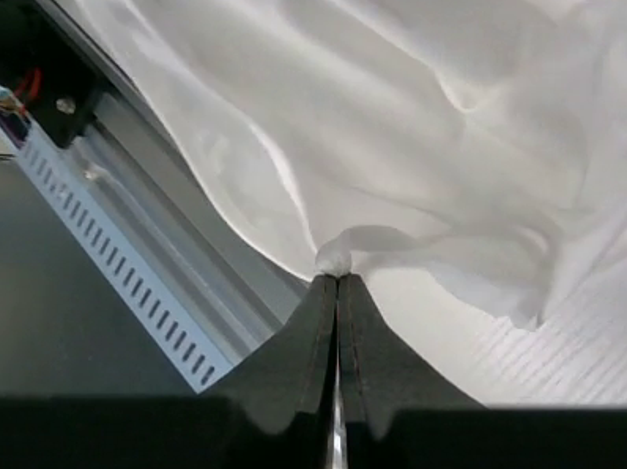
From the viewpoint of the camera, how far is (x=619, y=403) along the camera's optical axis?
0.286m

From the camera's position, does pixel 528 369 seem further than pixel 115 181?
No

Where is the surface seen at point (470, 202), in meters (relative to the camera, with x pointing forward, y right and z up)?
(0.308, 0.080, 0.016)

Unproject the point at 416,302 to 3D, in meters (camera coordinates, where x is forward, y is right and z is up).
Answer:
(0.341, 0.058, -0.038)

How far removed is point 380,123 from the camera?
30.4cm

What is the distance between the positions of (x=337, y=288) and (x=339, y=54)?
19.4cm

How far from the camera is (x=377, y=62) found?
30.1cm

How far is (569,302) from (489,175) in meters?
0.074

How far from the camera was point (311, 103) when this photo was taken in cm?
30.1

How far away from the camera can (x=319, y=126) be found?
0.986ft

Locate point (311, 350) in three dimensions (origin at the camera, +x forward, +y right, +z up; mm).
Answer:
(97, 0, -18)

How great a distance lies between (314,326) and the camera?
4.26 inches

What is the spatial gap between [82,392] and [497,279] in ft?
1.137

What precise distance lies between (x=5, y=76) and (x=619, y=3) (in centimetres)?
43.7

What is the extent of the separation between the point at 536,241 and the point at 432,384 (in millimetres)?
236

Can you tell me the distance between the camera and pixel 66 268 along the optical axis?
49.8 centimetres

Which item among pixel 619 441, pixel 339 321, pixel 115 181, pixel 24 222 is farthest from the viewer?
pixel 24 222

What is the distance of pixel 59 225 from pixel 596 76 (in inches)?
16.09

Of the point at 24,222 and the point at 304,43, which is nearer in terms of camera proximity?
the point at 304,43

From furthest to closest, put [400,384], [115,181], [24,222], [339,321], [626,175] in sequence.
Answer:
[24,222], [115,181], [626,175], [339,321], [400,384]

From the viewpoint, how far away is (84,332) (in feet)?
1.607

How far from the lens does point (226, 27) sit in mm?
303

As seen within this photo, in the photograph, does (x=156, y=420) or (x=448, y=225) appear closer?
(x=156, y=420)
